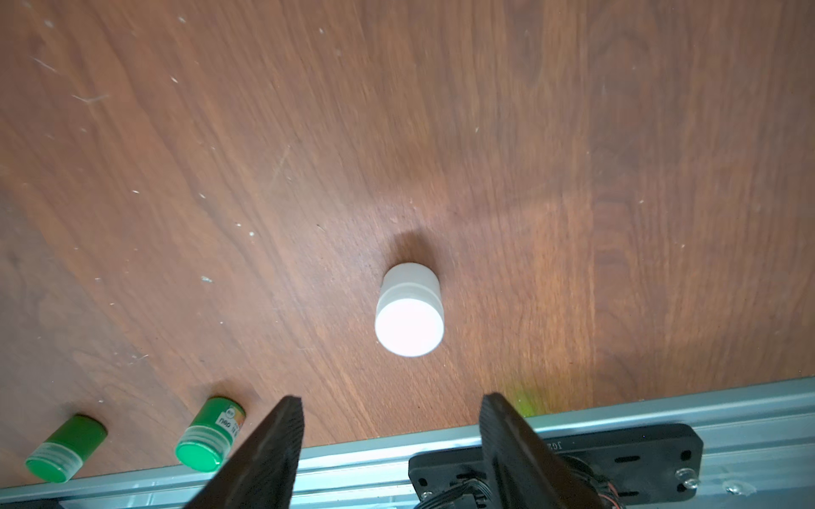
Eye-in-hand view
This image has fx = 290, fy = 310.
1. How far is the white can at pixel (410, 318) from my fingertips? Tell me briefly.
The white can at pixel (410, 318) is 41 mm away.
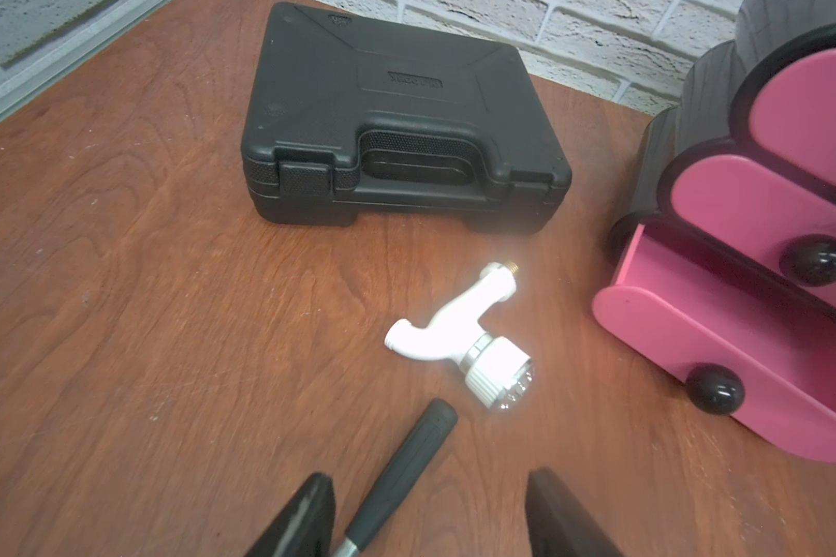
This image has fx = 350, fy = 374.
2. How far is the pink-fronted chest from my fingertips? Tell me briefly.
The pink-fronted chest is 256 mm away.
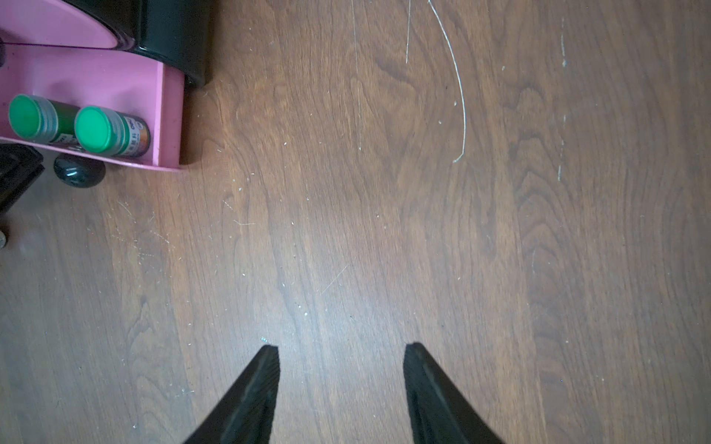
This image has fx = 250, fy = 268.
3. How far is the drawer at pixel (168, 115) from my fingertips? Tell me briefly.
The drawer at pixel (168, 115) is 216 mm away.
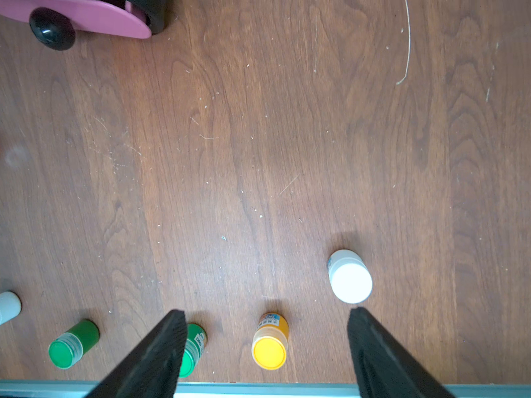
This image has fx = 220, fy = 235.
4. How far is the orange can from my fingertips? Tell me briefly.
The orange can is 139 mm away.
